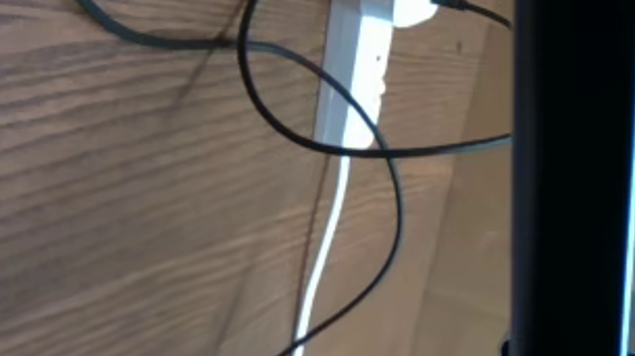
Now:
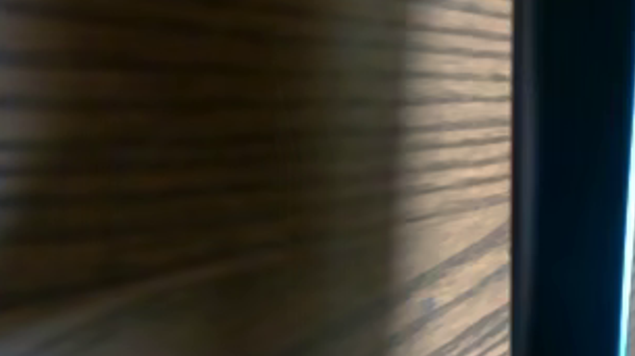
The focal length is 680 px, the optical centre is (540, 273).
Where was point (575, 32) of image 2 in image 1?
moved
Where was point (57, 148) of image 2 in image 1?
out of view
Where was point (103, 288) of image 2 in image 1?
out of view
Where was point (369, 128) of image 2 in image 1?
out of view
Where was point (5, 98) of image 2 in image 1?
out of view
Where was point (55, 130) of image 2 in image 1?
out of view
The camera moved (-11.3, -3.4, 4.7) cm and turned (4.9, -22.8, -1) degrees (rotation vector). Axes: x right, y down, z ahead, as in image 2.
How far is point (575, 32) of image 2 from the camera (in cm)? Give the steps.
Match in image 1: it moved, so can't triangulate
Depth by eye ~ 5.1 cm
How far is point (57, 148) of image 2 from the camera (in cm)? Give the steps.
Match in image 1: out of view, so can't triangulate
Depth by eye ~ 7.7 cm
